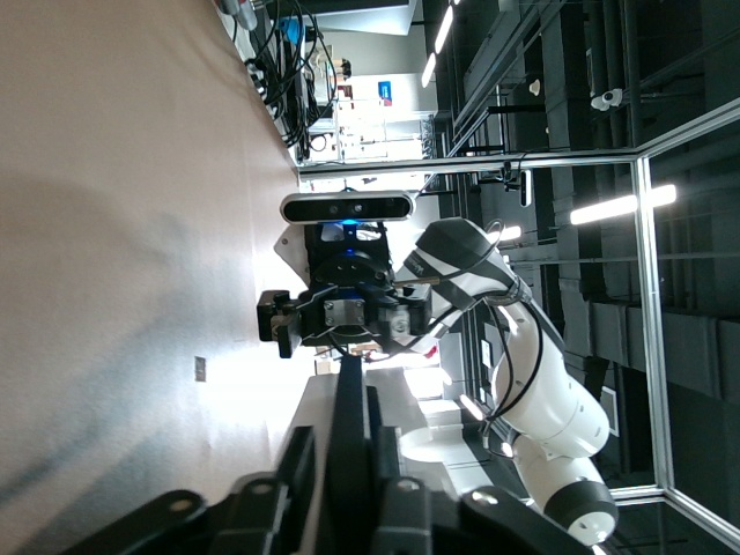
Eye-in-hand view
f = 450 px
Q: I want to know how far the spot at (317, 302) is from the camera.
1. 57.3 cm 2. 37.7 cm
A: 2
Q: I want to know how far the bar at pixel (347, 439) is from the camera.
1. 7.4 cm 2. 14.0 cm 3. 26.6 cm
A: 2
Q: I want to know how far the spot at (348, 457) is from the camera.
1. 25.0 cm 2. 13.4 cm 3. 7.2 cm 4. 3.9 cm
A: 2
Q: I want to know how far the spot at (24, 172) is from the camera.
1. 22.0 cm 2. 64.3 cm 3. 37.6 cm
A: 1
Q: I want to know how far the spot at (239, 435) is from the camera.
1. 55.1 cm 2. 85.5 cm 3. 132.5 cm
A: 1
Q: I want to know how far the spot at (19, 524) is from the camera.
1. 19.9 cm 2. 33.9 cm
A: 1
